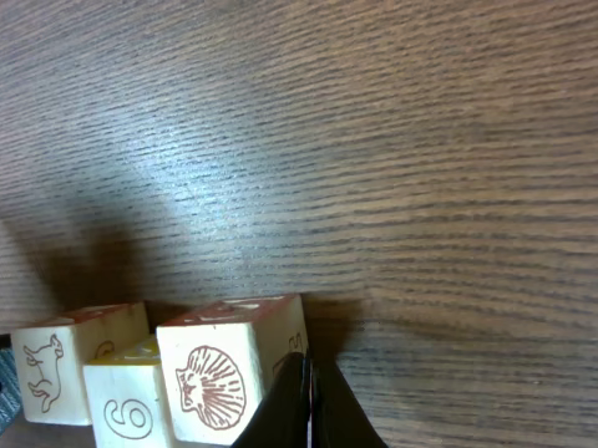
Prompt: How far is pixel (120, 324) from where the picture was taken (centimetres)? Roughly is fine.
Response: 13 centimeters.

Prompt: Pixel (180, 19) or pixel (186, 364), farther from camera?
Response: Pixel (180, 19).

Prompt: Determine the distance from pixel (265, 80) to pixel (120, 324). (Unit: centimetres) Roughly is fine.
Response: 9 centimeters.

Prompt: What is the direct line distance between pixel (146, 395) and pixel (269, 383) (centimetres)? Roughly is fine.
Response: 4 centimeters.

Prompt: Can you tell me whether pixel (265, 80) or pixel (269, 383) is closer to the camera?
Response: Pixel (269, 383).

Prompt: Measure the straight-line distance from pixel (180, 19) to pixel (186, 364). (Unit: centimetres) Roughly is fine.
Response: 11 centimeters.

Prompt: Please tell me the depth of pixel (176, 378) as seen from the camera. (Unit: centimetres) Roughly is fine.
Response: 10 centimeters.

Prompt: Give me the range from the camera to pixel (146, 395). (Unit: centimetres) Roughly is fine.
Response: 11 centimeters.

